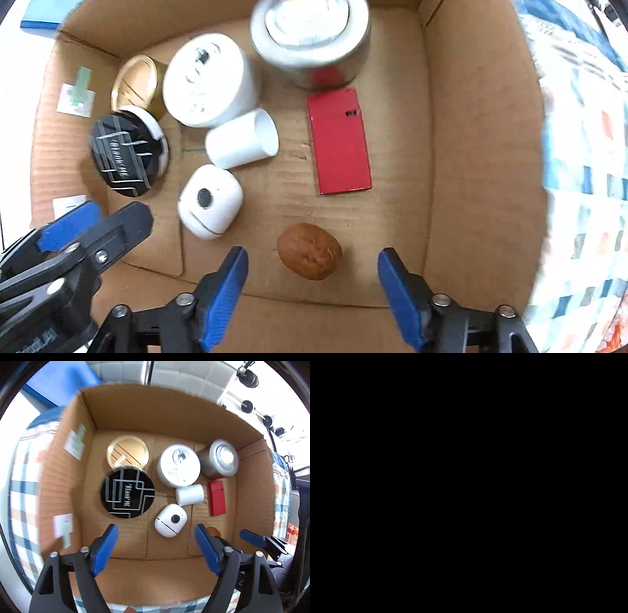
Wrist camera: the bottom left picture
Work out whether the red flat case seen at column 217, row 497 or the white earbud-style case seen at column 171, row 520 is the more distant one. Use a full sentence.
Of the red flat case seen at column 217, row 497 and the white earbud-style case seen at column 171, row 520, the one with the larger depth is the red flat case.

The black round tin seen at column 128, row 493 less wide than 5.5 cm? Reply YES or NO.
NO.

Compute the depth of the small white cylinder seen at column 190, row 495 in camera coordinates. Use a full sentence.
Seen from the camera, the small white cylinder seen at column 190, row 495 lies at a depth of 18.6 cm.

